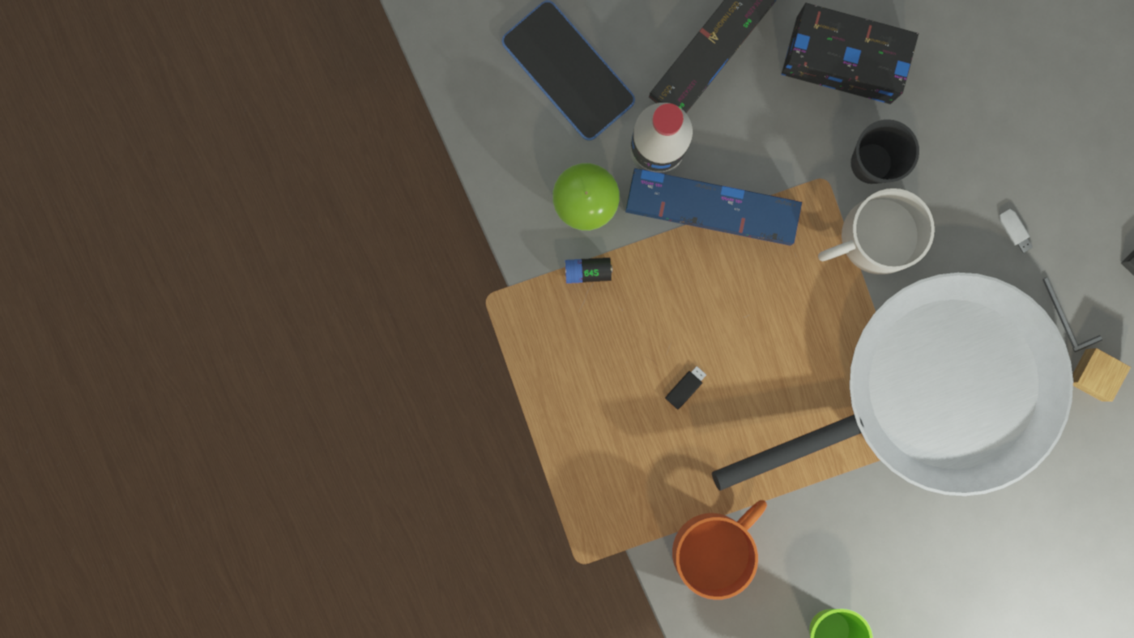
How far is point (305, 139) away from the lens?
293.5 cm

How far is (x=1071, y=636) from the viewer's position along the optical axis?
6.942 ft

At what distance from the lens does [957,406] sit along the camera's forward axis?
2121 millimetres

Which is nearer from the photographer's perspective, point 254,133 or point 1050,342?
point 1050,342

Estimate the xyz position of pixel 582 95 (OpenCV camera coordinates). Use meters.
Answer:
(0.017, -0.246, 2.131)

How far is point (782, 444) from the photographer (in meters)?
2.068

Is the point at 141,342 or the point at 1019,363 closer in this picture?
the point at 1019,363

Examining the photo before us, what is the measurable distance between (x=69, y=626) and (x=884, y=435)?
1.390 metres

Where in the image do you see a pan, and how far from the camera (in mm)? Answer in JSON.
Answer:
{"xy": [948, 389], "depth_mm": 2122}

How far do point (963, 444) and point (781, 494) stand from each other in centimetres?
20.7

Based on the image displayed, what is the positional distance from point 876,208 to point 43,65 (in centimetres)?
141.8

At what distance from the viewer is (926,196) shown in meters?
2.135

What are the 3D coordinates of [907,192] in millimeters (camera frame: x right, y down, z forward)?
(360, -134, 2049)

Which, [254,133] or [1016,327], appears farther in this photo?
[254,133]

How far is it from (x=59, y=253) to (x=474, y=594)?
2.663ft

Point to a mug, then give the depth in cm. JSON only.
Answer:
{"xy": [718, 553], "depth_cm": 211.5}

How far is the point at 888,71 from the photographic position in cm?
205.9

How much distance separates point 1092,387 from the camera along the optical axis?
2.084 meters

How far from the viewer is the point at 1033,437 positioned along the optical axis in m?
2.105
